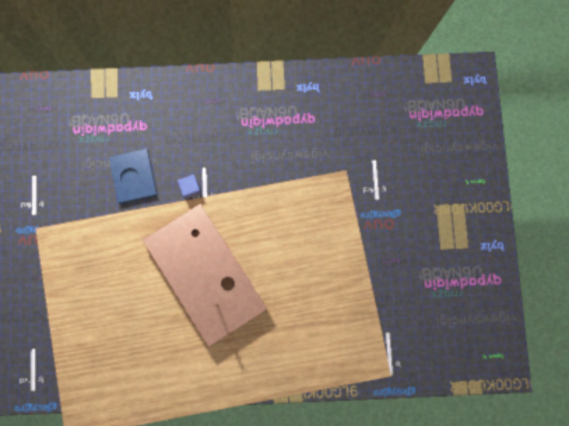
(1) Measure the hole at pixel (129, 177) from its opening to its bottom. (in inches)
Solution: 0.3 inches
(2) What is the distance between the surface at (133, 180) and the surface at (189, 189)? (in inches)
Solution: 3.6 inches
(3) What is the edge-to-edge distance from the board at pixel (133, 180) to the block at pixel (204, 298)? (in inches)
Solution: 2.0 inches
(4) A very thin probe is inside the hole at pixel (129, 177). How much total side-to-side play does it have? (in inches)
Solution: 1.2 inches
